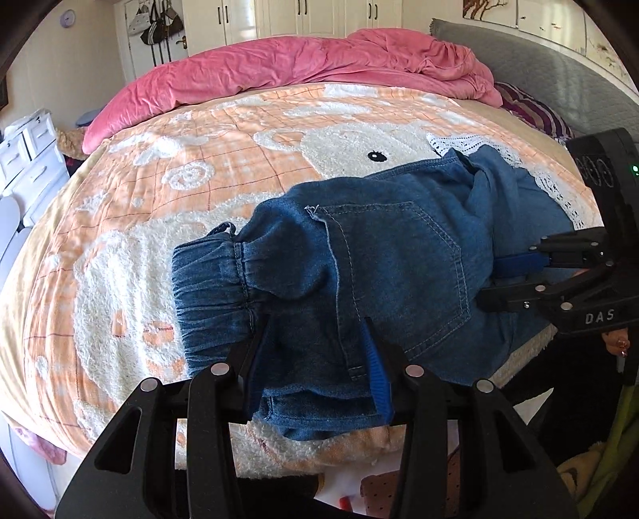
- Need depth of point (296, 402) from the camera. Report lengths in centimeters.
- approximately 9.7 cm
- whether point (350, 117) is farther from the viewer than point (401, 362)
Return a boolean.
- true
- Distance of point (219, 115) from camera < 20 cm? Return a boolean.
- false
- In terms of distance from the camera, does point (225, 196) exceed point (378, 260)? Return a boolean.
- true
